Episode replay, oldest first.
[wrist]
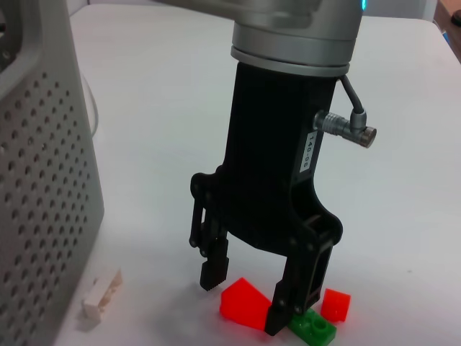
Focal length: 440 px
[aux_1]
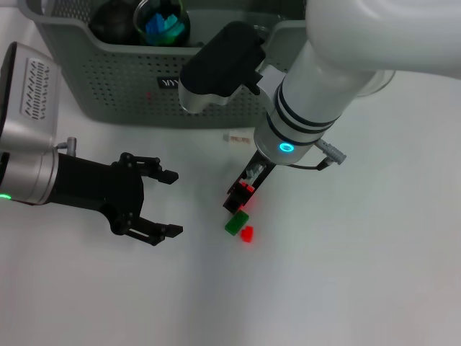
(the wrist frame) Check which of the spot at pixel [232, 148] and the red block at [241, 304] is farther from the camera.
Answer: Looks like the red block at [241, 304].
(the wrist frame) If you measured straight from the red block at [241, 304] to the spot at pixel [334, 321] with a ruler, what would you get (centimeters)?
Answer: ~6.0cm
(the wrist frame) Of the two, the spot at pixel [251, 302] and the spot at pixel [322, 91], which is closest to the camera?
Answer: The spot at pixel [322, 91] is closest.
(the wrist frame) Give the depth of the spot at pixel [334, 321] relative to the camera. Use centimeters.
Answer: 27.7cm from the camera.
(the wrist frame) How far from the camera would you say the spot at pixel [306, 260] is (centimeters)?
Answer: It's roughly 21.8cm from the lens.
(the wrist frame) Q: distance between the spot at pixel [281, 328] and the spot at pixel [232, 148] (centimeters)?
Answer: That's roughly 11.1cm.
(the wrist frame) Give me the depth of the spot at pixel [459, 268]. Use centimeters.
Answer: The spot at pixel [459, 268] sits about 31.1cm away.
